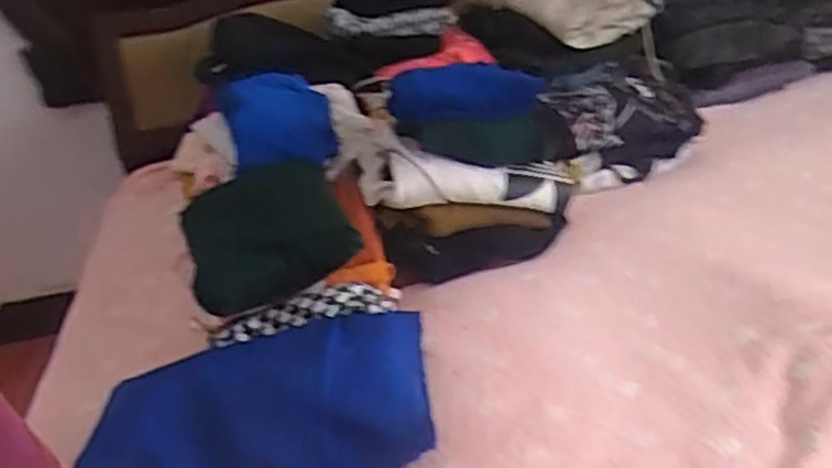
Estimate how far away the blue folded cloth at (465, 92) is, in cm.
100.7
